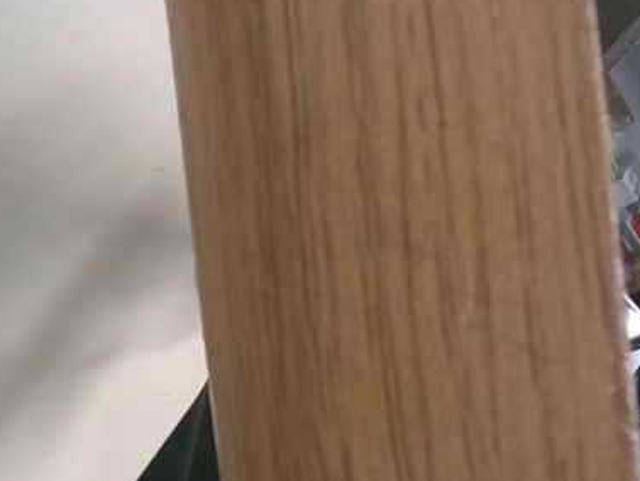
**Question:** How far away does the surface at [27, 412] sit from the point where this was shot, in mm? Number only.
**Answer:** 246

**Question:** what depth is the surface at [44, 429] at
In mm, please. Number only.
**Answer:** 248

**Question:** Tell me the distance between the camera and the surface at [49, 271]. In mm, please. Number only.
**Answer:** 290

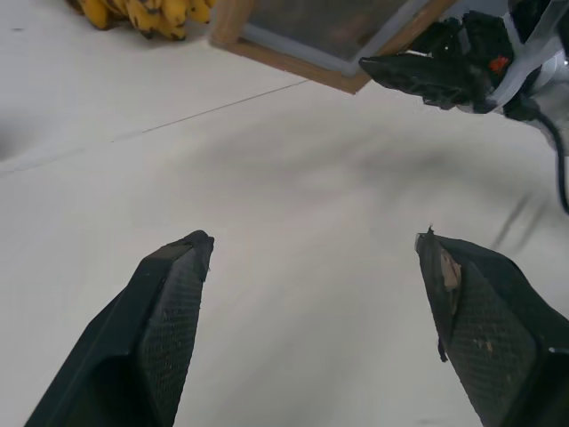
**Question:** How far away does the surface at [318, 52] sit from the point where this was shot, in mm? Number only.
**Answer:** 254

**Question:** what depth is the surface at [525, 64] at
In mm, please. Number only.
**Answer:** 241

**Question:** Tell me the distance between the camera and the surface at [395, 13]. In mm, please. Number only.
**Answer:** 223

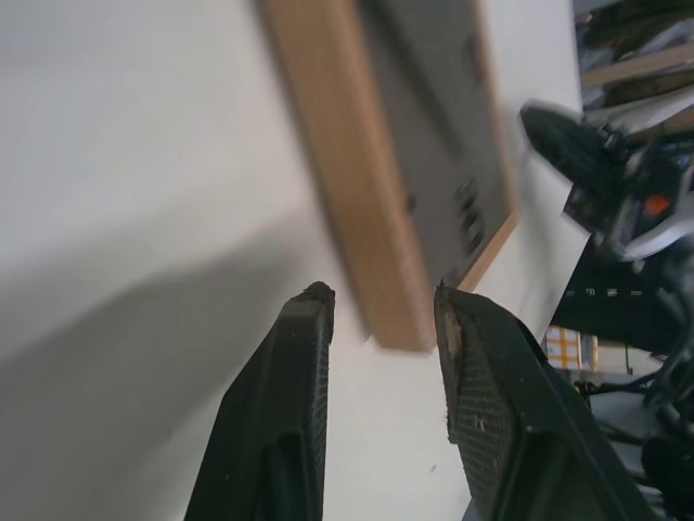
**Question:** How far away does the surface at [377, 172] sit from the point where this was shot, in mm? Number only.
**Answer:** 121

**Question:** what depth is the surface at [259, 223] at
In mm, please. Number only.
**Answer:** 121

**Question:** Tell me the distance between the camera and the surface at [339, 51]. In mm, please. Number only.
**Answer:** 111

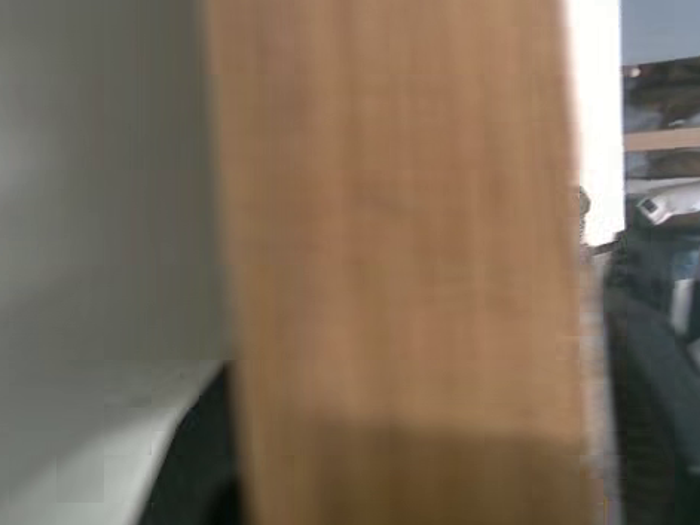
**Question:** How far away does the surface at [45, 302] sit from the point where this was shot, in mm? Number only.
**Answer:** 91

**Question:** what depth is the surface at [20, 116] at
In mm, please. Number only.
**Answer:** 87

**Question:** Tell me the distance between the camera and the surface at [37, 147]. In mm, please. Number only.
**Answer:** 89

